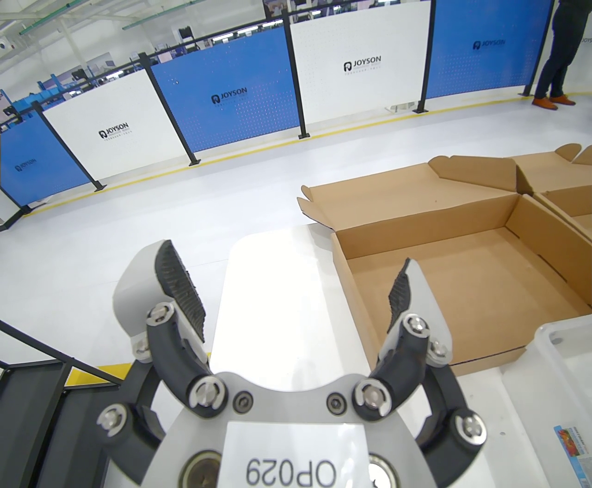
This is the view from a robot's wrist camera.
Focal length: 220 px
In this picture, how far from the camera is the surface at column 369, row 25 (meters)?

The estimated depth of the surface at column 369, row 25 from the camera is 1.832 meters.

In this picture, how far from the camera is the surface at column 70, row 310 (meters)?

The estimated depth of the surface at column 70, row 310 from the camera is 1.309 meters.

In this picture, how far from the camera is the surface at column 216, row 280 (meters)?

The estimated depth of the surface at column 216, row 280 from the camera is 1.295 meters.

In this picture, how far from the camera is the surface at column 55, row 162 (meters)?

The estimated depth of the surface at column 55, row 162 from the camera is 2.102 meters.

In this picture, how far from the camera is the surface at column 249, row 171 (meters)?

The estimated depth of the surface at column 249, row 171 from the camera is 2.118 meters.

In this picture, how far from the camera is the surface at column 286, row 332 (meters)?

The estimated depth of the surface at column 286, row 332 from the camera is 0.303 meters.

